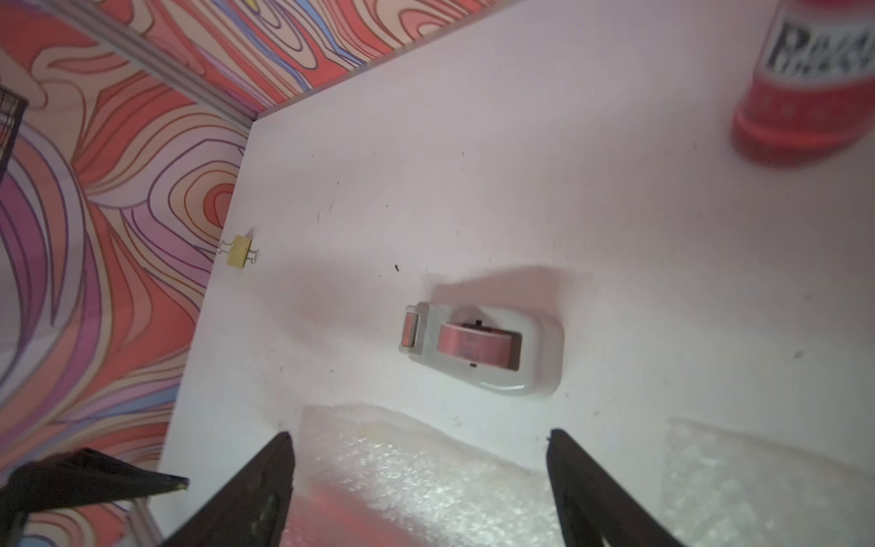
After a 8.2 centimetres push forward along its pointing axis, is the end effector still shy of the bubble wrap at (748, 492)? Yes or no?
no
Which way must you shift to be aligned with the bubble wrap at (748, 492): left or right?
right
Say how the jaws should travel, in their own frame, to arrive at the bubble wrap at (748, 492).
right: 17.0 centimetres; down: 8.1 centimetres; forward: 3.5 centimetres
